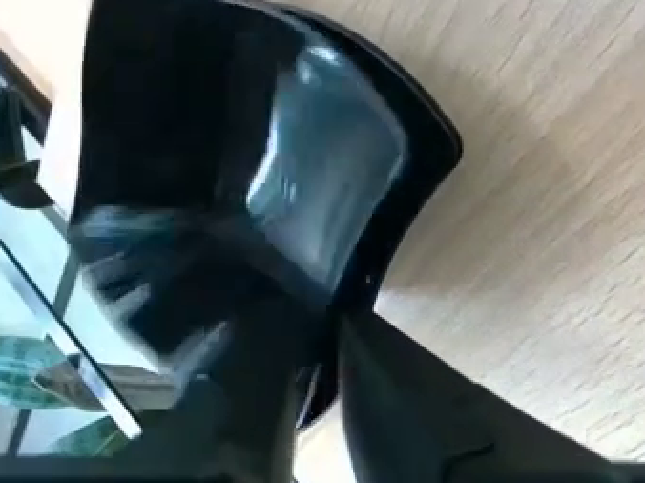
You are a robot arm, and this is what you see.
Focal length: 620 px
Check whether the black plate at pixel (x=249, y=205) sits less than 3.3 centimeters away from the jaw tips. (yes/no)
Answer: no
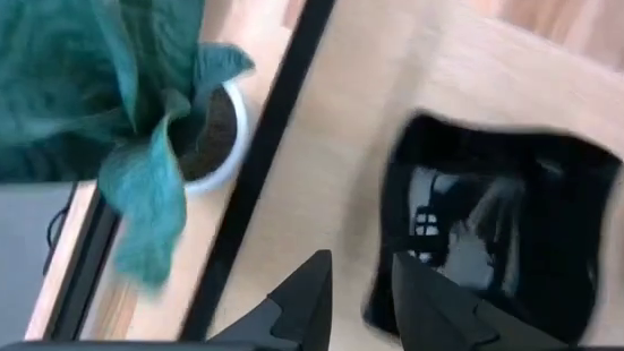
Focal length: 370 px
Check whether the glossy black plate at pixel (x=503, y=237) sits less than 3 centimeters away from the jaw tips. (yes/no)
Answer: no
